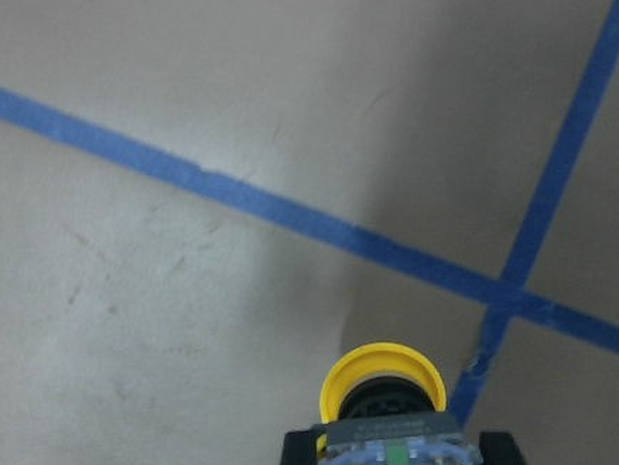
- What's the depth to the spot at pixel <577, 142>?
- The depth is 249 millimetres.
- Estimate how far from the lens the spot at pixel <485, 178> is.
- 259 millimetres.
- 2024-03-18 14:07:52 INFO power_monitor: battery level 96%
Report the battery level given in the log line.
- 96%
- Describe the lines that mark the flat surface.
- Straight blue stripes that look like tape run across it and cross at the right.
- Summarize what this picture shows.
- A gripper at the bottom edge is over a round yellow object with a dark centre, on a greyish surface crossed by blue lines.
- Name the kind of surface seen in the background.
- A flat, greyish, scuffed surface
- In this picture, how far from the camera is the point @ <383, 369>?
- It's about 194 millimetres away.
